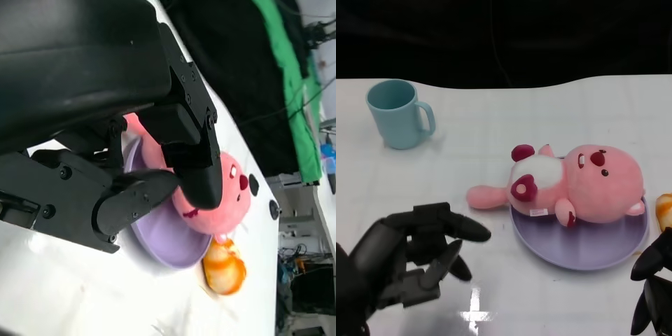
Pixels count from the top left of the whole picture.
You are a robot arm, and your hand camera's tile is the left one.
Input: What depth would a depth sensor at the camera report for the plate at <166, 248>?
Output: 37.5 cm
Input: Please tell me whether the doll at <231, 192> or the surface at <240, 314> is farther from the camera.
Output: The surface at <240, 314>
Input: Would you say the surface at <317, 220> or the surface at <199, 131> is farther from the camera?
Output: The surface at <317, 220>
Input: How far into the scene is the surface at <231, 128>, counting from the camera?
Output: 65.1 cm
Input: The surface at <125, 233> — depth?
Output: 32.7 cm
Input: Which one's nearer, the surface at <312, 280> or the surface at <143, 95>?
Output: The surface at <143, 95>
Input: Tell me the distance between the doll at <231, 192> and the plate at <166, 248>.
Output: 11.7 cm
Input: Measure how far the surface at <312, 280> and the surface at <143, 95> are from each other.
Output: 252.0 cm
